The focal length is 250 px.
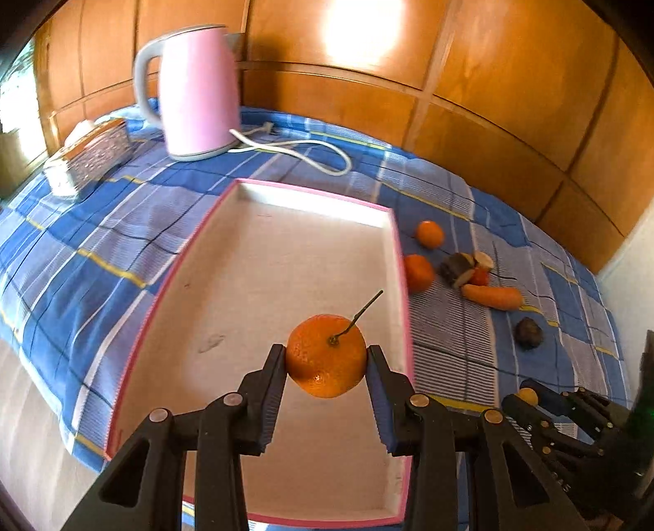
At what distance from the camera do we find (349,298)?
22.4cm

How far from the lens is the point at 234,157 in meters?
0.38

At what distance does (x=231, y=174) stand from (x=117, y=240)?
186 millimetres

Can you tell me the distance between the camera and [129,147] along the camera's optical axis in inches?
13.96

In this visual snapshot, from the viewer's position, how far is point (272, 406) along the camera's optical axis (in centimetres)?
8.0

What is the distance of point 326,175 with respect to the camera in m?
0.37

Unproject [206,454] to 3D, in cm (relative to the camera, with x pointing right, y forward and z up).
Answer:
(-3.2, 4.7, -4.9)

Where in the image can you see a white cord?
[302, 152]

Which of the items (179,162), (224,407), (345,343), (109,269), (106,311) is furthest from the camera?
(179,162)

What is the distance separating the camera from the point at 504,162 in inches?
16.54

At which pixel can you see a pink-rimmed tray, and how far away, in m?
(261, 261), 0.234 m

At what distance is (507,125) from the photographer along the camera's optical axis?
0.36 m

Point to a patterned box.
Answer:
(93, 156)

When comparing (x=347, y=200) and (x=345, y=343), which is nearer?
(x=345, y=343)

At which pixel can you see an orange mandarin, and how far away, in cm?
[326, 355], 10.3 cm

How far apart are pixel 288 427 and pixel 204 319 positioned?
0.10m

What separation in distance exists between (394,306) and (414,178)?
291 millimetres

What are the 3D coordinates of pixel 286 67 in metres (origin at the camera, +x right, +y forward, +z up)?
(-0.081, 0.403, 0.412)

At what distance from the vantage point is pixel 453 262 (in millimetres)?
261

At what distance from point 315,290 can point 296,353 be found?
0.12 metres

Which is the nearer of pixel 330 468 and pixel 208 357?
pixel 330 468

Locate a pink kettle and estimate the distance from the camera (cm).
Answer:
[195,88], 27.9 cm
